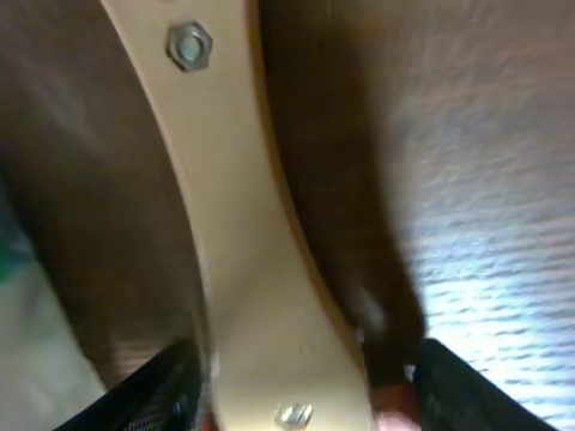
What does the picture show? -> A close-up of a tan strip with metal fasteners over a dark brown, shiny surface, with dark gripper tips at the bottom edge.
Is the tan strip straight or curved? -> Slightly curved
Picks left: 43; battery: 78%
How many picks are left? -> 43 picks
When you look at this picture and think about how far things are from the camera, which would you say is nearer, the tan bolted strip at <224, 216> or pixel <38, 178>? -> The tan bolted strip at <224, 216>, I think.
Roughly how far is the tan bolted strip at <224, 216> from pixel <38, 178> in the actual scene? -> Roughly 5.1 cm in a straight line.
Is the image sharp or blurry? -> Blurry
